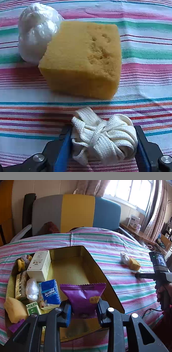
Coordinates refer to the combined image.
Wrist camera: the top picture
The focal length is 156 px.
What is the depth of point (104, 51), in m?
0.12
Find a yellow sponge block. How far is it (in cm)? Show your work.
Pixel: (83, 61)
Endpoints: (44, 54), (121, 64)
Size in the image = √((121 − 44)² + (64 − 54)²) = 78 px
Physical size ≈ 5.9 cm
Depth = focal length × physical size ÷ size in the image = 156 × 5.9 ÷ 78 = 11.8 cm
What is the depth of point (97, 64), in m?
0.11
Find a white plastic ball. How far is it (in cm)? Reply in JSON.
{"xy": [37, 30], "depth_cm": 12.6}
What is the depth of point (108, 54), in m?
0.12
